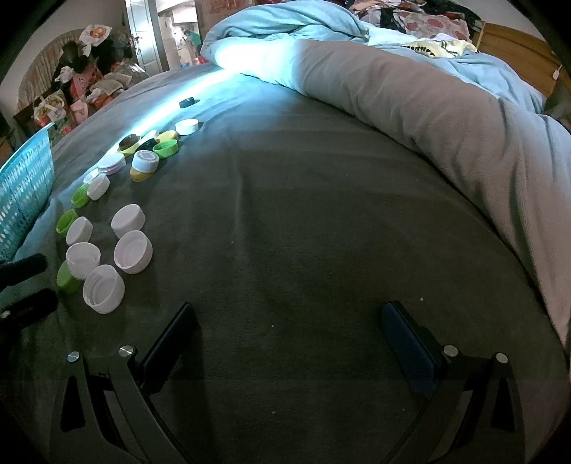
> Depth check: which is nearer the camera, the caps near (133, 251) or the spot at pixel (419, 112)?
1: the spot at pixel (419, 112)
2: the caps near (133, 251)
2
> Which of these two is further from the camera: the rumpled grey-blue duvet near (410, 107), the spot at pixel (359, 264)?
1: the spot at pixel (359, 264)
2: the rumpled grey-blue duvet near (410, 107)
2
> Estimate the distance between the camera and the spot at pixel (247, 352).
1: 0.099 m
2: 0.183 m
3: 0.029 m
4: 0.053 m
1
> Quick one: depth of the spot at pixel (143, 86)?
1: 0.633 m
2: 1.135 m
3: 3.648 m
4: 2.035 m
1
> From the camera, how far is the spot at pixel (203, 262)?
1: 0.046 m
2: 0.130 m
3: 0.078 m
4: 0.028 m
2
